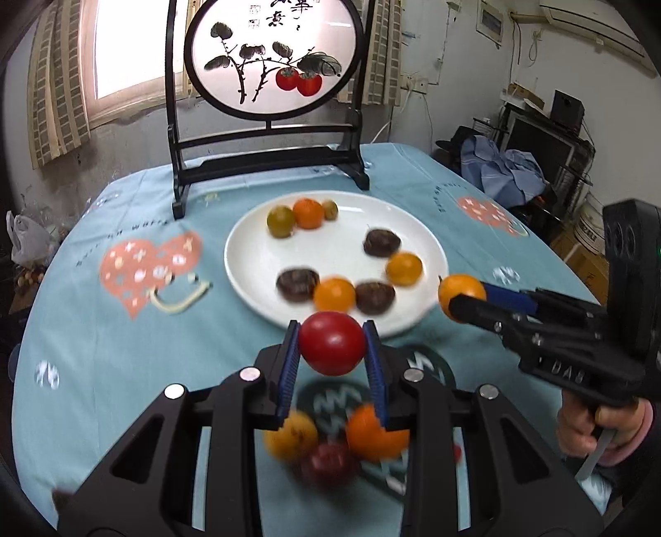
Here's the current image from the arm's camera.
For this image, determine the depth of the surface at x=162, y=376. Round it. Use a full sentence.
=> The camera sees the surface at x=162, y=376 at a depth of 17 centimeters.
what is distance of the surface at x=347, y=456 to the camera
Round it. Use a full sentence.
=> The surface at x=347, y=456 is at a depth of 13 centimeters.
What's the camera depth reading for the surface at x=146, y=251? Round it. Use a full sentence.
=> Along the camera's viewing axis, the surface at x=146, y=251 is 28 centimeters out.
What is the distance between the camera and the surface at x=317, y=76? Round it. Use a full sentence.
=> The distance from the camera to the surface at x=317, y=76 is 35 centimeters.
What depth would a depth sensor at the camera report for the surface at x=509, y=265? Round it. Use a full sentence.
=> From the lens, the surface at x=509, y=265 is about 32 centimeters away.
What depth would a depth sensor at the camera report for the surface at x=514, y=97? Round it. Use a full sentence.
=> The distance between the lens and the surface at x=514, y=97 is 90 centimeters.
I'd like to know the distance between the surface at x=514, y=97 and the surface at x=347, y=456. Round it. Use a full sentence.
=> The Euclidean distance from the surface at x=514, y=97 to the surface at x=347, y=456 measures 163 centimeters.
